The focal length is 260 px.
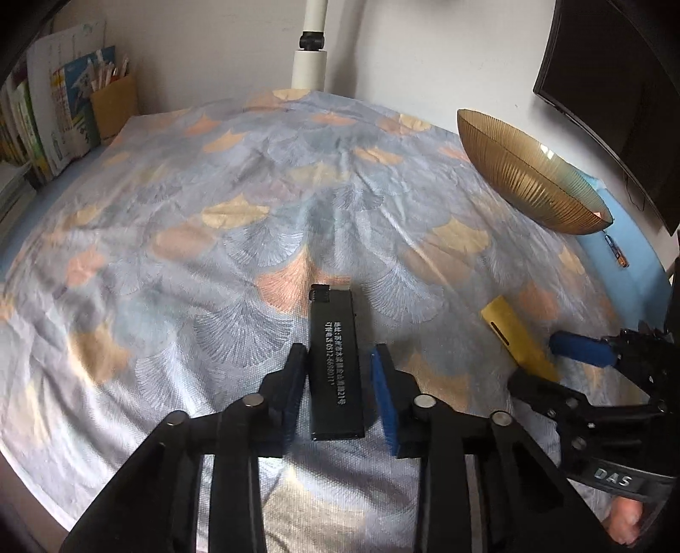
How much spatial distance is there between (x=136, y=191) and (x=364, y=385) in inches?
10.55

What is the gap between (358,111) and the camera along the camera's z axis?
303 millimetres

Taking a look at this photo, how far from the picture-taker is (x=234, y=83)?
0.321 meters

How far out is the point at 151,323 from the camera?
0.121 m

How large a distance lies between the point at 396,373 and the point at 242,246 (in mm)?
125

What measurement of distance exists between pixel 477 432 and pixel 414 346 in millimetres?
73

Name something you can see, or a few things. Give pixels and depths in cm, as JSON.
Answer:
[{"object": "patterned cloth", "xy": [211, 212], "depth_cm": 18.1}, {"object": "black lighter", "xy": [336, 360], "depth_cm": 11.5}]

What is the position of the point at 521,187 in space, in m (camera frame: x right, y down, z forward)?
(0.183, -0.096, 0.199)

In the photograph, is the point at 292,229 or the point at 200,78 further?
the point at 200,78

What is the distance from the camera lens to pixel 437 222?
0.681 ft

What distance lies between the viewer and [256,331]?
0.426ft

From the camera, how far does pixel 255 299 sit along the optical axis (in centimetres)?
14.1

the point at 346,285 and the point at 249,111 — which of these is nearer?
the point at 346,285

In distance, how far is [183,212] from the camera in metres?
0.179

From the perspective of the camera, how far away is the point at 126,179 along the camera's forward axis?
206mm

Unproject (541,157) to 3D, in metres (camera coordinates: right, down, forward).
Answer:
(0.349, -0.217, 0.303)

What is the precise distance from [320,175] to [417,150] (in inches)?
6.31

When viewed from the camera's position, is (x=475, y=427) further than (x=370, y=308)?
No
